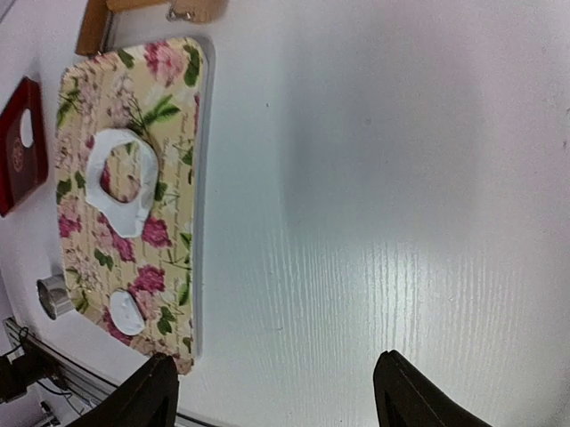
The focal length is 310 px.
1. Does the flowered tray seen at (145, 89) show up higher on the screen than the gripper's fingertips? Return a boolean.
True
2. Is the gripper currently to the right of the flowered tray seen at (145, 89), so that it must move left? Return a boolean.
True
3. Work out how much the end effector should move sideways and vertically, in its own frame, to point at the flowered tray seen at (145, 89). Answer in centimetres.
left by 11.4, then up by 8.0
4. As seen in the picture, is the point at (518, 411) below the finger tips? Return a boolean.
True
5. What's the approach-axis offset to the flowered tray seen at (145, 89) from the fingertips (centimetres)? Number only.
19.0
